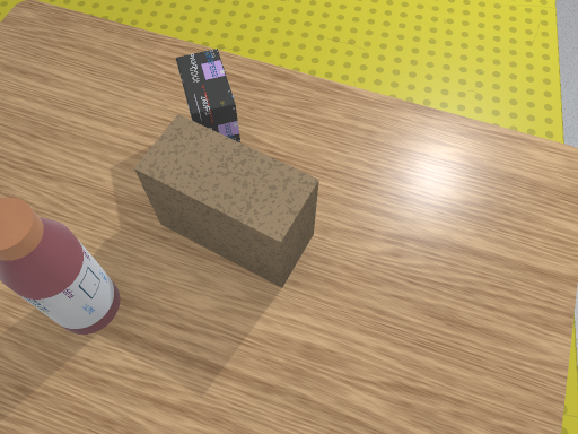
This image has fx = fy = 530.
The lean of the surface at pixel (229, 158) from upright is 90 deg.
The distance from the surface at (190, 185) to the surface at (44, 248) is 0.09 metres.
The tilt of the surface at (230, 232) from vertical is 0 deg.
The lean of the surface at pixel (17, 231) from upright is 90 deg.
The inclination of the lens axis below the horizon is 62 deg.
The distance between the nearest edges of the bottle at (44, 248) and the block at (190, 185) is 0.06 metres.
